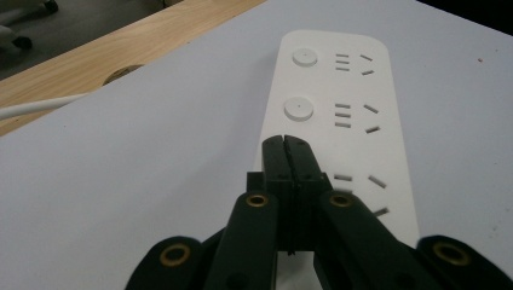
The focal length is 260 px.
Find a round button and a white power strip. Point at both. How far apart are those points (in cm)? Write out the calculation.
Round button: at (298, 105), depth ≈ 13.2 cm
White power strip: at (332, 105), depth ≈ 13.4 cm
Offset in the image plane ≈ 1.8 cm
Depth offset = 13.4 - 13.2 = 0.2 cm
Straight-line distance = √(offset in the image plane² + depth offset²) = √(1.8² + 0.2²) = 1.8 cm
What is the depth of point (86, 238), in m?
0.13
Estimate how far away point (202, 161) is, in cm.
15.2
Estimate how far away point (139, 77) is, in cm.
19.3
